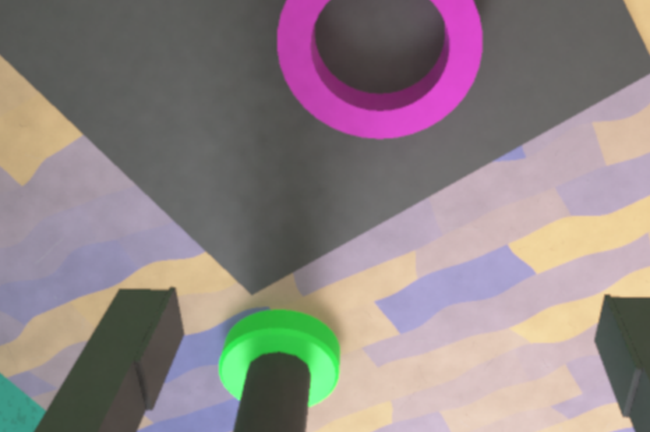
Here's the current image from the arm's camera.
(1) Q: lateral offset of the roll of tape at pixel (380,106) from the end effector's fingertips. Give it in cm. Answer in a sentence.
Solution: Taken left-right from the claw, the roll of tape is located 0.9 centimetres to the left.
(2) Left/right offset of the spot at pixel (295,165) with respect to the end effector (cm)? Answer in a sentence.
Solution: Measured left/right from the fingertips, the spot at pixel (295,165) sits 6.5 centimetres to the left.
(3) Determine if the spot at pixel (536,34) is positioned left of the end effector. Write 1 for yes and 0 for no.
Solution: 0
(4) How far ahead of your fingertips is the spot at pixel (295,165), counting only the way the gripper faces (cm)? Answer in a sentence.
Solution: Moving straight along its axis, the tool tip reaches the level of the spot at pixel (295,165) after 22.5 centimetres.
(5) Project the fingertip-to-roll of tape vector onto the approach axis: how long is it (cm)? Answer in a sentence.
Solution: Along the gripper's pointing direction, the roll of tape lies ahead of the fingertips by 20.8 centimetres.
